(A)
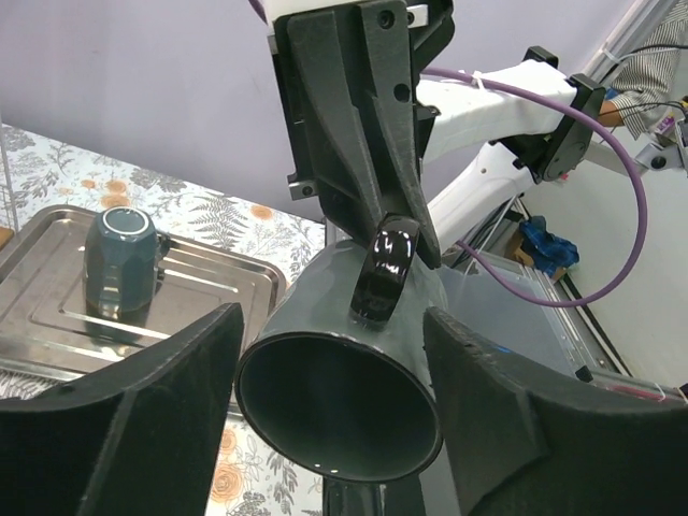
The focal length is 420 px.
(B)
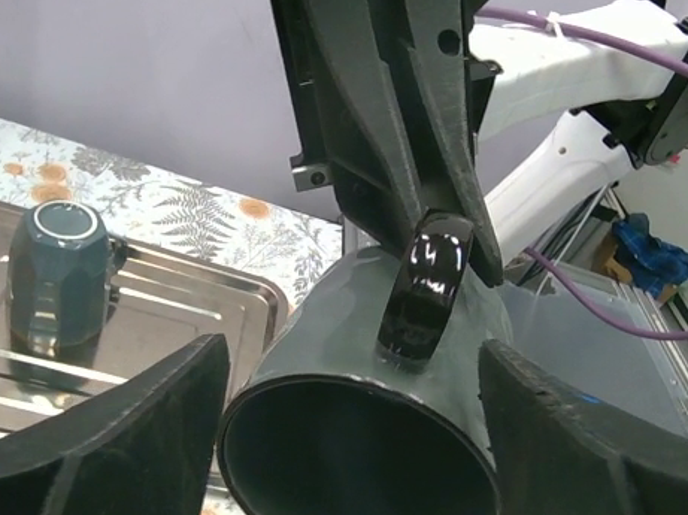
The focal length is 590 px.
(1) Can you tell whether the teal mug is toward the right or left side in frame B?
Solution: left
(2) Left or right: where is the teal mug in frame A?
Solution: left
